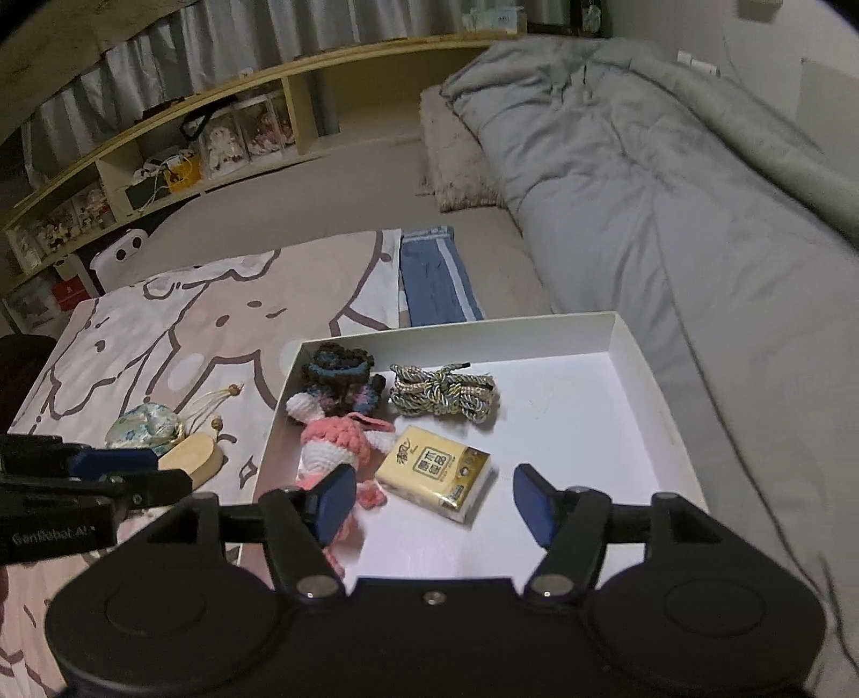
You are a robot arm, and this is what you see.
Q1. A robot computes the horizontal offset from the wooden block at (194, 459) to the yellow tissue pack in image pixels, with x increasing rightward. Is that offset negative or positive?
A1. positive

Q2. To set a cup at the far right of the pair in the image, next to which object should it go, the yellow tissue pack or the wooden block at (194, 459)?
A2. the yellow tissue pack

